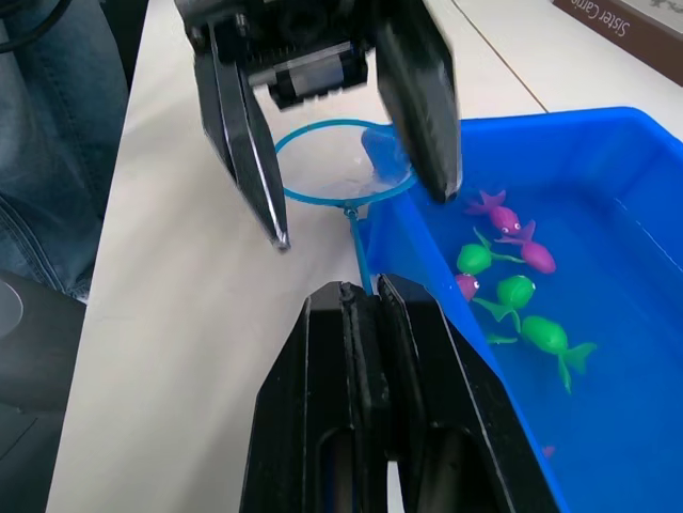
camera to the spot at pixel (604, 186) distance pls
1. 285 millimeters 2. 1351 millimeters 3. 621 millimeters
1.
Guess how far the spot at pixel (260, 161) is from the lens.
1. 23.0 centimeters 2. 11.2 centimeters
2.
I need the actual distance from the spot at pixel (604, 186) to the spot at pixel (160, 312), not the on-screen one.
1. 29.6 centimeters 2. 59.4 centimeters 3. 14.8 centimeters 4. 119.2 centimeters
1.
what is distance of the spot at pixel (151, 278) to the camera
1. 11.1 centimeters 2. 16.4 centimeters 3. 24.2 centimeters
3.
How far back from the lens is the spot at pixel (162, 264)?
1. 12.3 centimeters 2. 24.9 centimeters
2.
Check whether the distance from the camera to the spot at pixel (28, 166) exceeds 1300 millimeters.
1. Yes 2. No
2.
